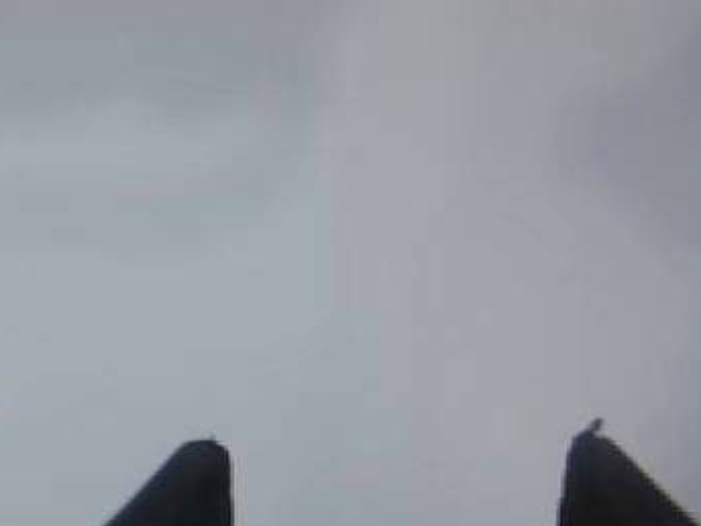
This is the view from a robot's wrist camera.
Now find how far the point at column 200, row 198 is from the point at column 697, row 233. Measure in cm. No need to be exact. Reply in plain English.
Best guess: 13 centimeters.
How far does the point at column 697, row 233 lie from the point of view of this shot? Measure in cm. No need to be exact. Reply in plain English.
Approximately 27 centimeters.
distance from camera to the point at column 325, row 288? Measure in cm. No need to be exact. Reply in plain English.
27 centimeters.
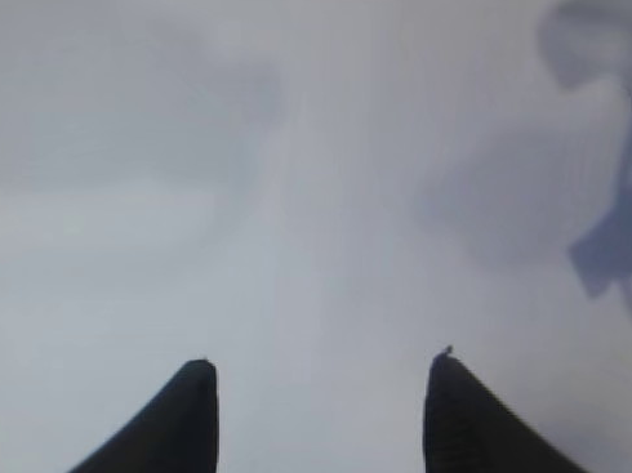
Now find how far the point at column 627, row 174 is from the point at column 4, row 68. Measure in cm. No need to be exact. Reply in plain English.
Best guess: 26 centimeters.
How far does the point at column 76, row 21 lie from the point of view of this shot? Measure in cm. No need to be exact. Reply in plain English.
Approximately 25 centimeters.
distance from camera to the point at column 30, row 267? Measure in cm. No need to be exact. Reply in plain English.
26 centimeters.
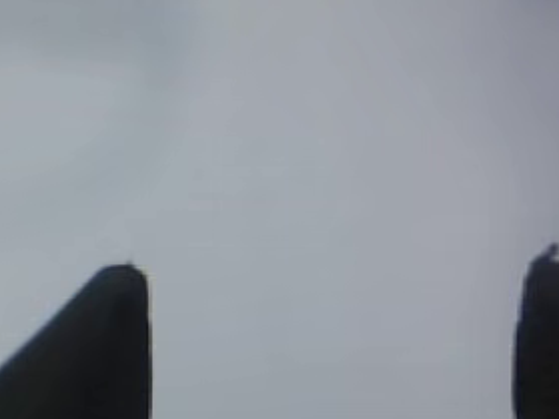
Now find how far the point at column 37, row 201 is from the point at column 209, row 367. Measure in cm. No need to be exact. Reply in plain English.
Best guess: 7 centimeters.
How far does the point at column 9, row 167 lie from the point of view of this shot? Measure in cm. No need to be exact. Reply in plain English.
Approximately 27 centimeters.
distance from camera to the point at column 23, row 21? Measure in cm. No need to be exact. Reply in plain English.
26 centimeters.
